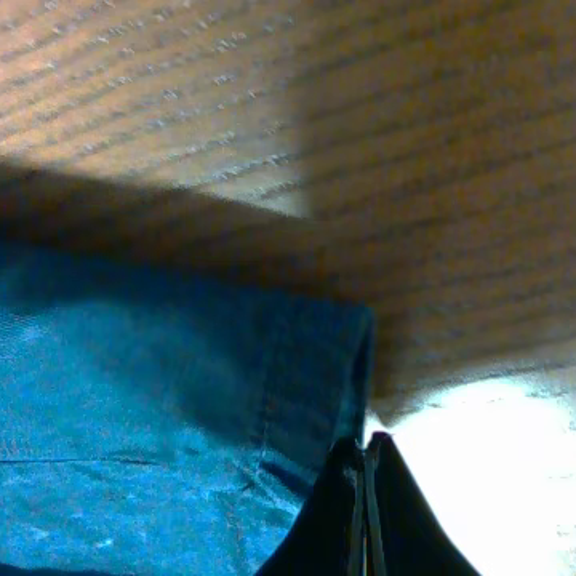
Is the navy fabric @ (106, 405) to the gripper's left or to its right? Left
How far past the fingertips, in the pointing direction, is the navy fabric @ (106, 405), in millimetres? About 12 millimetres
